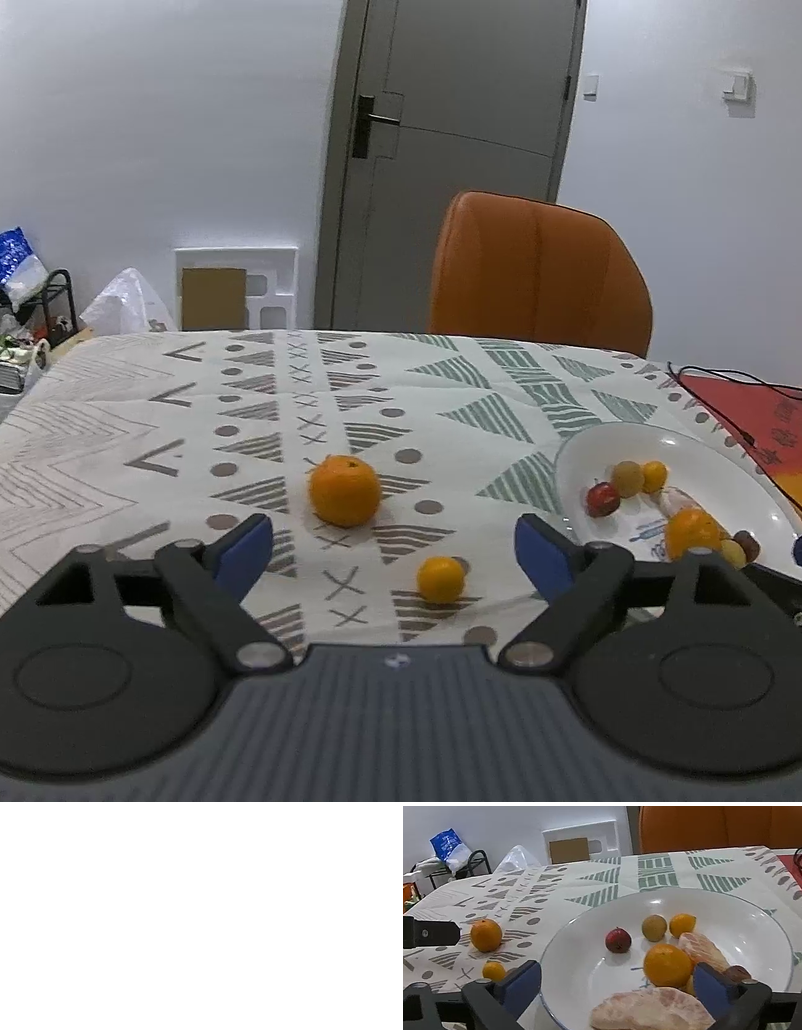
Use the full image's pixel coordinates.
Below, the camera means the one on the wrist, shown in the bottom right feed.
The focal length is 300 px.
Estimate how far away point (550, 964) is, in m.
0.24
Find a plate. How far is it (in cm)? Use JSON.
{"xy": [759, 918], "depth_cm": 25.1}
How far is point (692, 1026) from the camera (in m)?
0.18
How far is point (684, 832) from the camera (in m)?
0.73
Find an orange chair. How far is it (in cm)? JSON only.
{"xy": [725, 806], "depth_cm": 74.5}
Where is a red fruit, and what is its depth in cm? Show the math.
Pixel: (618, 939)
Edge pixels: (605, 940), (631, 940)
Apparent size = 631 - 605 = 26 px
Real size ≈ 2.6 cm
Depth = focal length · real size / apparent size = 300 · 2.6 / 26 = 30.0 cm
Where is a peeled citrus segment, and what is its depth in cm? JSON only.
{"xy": [653, 1016], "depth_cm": 19.2}
